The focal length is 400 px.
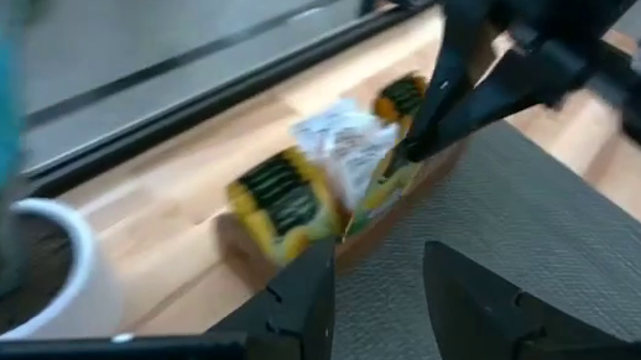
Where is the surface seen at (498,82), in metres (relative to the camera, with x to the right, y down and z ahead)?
(0.081, -0.044, 0.177)

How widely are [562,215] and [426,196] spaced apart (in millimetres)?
143

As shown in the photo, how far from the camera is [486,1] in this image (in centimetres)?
17.2

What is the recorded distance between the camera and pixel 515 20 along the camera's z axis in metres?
0.178

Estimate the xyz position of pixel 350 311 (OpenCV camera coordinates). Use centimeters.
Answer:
(2.4, 10.2, 30.7)

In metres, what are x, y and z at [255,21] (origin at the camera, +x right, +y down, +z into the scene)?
(-0.336, -0.828, 2.135)

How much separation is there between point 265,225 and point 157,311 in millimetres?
104

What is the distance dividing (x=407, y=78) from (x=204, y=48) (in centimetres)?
178.1

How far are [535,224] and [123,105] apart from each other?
1659 mm

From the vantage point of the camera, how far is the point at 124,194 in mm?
354

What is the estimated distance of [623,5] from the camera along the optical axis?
0.498 feet

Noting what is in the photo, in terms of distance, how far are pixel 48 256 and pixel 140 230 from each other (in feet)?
0.307

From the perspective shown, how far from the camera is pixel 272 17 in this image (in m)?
2.179

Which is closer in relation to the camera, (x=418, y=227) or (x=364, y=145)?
(x=364, y=145)

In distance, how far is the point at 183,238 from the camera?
0.334 meters

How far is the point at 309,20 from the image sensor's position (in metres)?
2.198

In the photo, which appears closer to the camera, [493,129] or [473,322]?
[473,322]

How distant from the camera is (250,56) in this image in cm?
194.9

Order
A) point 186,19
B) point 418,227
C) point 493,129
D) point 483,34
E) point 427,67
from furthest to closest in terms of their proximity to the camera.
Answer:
1. point 186,19
2. point 427,67
3. point 493,129
4. point 418,227
5. point 483,34

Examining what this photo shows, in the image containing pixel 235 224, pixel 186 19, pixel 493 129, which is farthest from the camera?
pixel 186 19

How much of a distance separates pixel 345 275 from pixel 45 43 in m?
2.071

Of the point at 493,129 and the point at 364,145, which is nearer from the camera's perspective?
the point at 364,145

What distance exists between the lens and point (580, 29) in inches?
6.41
